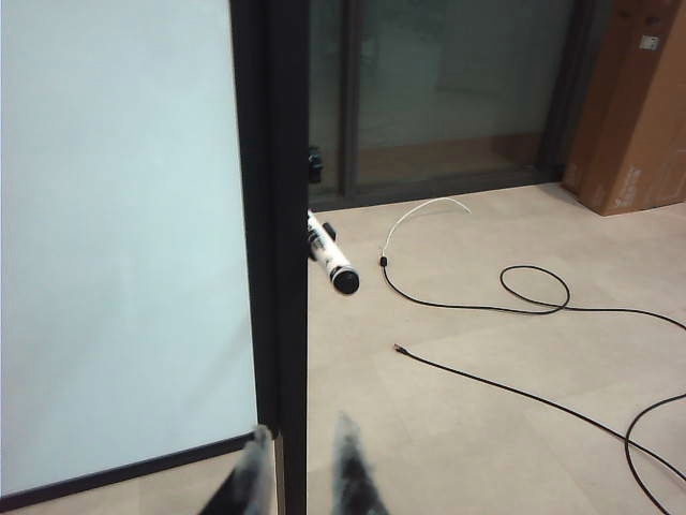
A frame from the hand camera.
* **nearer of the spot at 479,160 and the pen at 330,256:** The pen at 330,256.
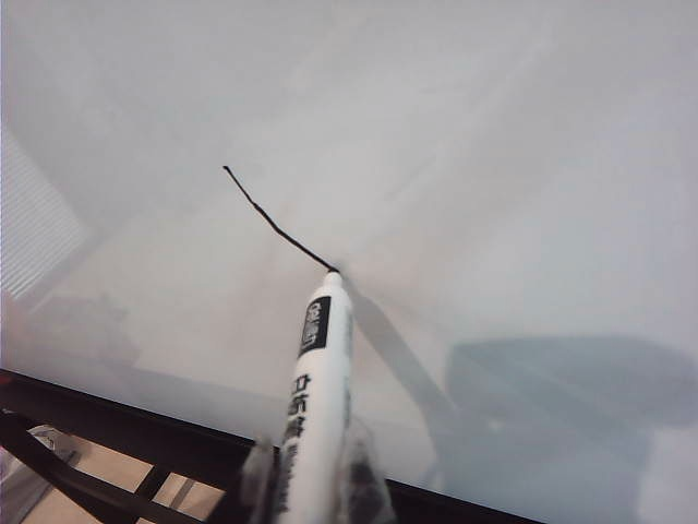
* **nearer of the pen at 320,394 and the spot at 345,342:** The pen at 320,394.
